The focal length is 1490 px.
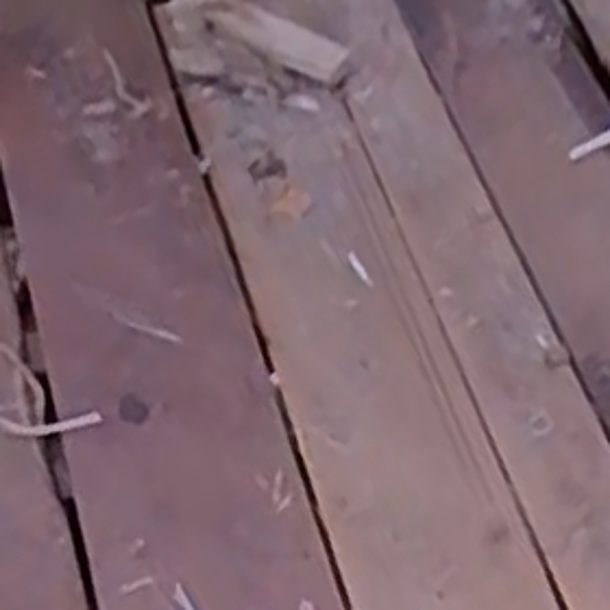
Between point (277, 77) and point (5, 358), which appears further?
point (277, 77)

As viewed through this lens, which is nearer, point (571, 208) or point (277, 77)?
point (571, 208)

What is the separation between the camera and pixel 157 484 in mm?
718

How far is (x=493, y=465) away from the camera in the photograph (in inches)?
27.88

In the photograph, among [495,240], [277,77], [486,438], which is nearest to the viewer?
[486,438]

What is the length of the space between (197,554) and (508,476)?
0.15 meters

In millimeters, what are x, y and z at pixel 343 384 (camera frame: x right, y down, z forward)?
(19, 40, 741)

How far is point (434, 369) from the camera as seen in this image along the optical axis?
743mm

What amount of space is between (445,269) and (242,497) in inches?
6.66

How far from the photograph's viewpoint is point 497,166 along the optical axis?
830mm

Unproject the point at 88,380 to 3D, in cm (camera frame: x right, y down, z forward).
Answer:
(-11.0, 3.9, 76.7)

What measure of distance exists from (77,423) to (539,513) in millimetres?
234

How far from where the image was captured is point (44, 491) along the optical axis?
73.3cm

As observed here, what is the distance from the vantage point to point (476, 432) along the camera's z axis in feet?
2.37

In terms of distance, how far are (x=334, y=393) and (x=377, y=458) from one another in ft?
0.14

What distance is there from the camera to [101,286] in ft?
2.65

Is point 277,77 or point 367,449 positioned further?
point 277,77

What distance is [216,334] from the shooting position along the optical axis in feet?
2.54

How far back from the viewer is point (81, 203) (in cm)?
85.3

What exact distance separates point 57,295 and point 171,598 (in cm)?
20.6

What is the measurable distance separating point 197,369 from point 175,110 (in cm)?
19.1

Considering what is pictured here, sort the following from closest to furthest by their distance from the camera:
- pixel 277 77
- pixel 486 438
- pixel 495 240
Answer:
pixel 486 438 → pixel 495 240 → pixel 277 77

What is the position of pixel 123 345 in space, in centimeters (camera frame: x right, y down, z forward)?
(-9.4, 2.1, 78.2)
